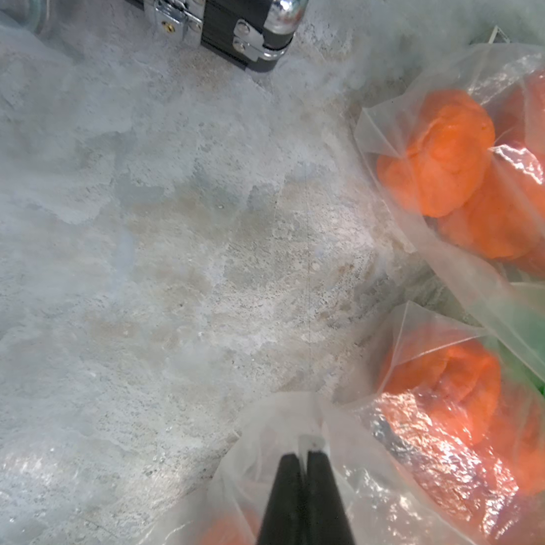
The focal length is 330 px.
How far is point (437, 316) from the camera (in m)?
0.208
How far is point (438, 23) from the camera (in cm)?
24.3
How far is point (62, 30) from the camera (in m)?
0.163
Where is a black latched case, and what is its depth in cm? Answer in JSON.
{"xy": [235, 12], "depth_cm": 14.6}
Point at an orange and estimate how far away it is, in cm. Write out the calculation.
Position in the image: (431, 181)
Edges: (412, 132), (479, 184)
Size in the image = sqrt((479 - 412)^2 + (184 - 132)^2) = 85 px
Physical size: about 4.8 cm
Distance = focal length * physical size / size in the image = 330 * 4.8 / 85 = 18.6 cm
